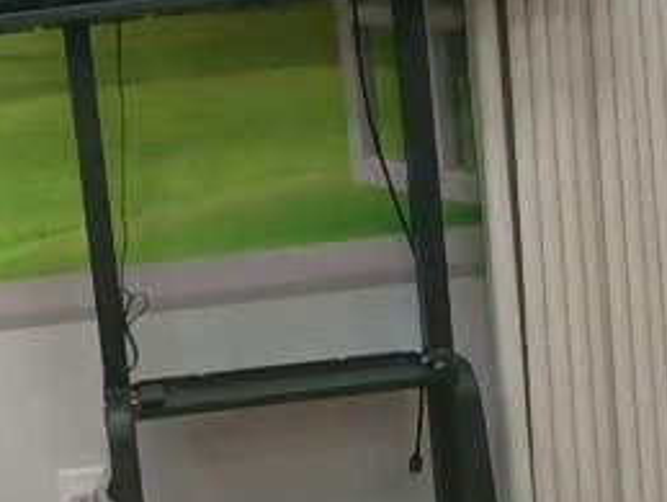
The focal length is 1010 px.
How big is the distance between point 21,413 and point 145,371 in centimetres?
23.0

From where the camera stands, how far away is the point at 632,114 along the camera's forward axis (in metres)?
1.689

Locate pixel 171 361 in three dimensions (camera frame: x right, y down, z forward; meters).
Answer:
(-0.283, 0.193, 1.737)

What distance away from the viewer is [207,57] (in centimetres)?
172.3

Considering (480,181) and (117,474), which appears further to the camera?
(480,181)

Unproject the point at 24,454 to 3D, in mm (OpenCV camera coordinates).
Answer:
(-541, 358, 1698)

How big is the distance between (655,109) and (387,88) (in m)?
0.410

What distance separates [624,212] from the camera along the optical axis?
1.695 m

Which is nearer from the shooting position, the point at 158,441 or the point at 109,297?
the point at 109,297

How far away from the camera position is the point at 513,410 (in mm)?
1691

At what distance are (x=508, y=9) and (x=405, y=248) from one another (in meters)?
0.414

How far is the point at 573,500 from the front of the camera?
5.571 feet

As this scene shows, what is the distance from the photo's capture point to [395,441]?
1.808m

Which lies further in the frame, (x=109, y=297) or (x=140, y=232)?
(x=140, y=232)

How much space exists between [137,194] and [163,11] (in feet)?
1.194

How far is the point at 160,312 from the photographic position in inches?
68.06

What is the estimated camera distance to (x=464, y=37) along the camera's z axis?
177.5 centimetres

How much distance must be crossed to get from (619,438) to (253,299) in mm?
628

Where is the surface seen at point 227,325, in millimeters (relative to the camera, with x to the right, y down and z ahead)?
(-185, 130, 1749)

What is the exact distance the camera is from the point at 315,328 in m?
1.775
